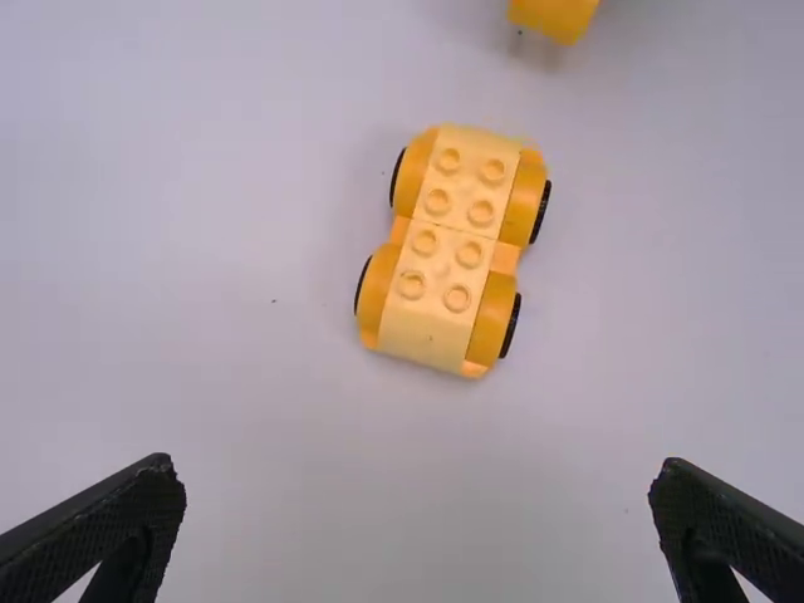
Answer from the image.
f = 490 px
The pale-topped yellow block @ [465, 194] is roughly 3.1 cm across.
The camera's distance to the pale-topped yellow block @ [465, 194] comes out to 17.6 cm.
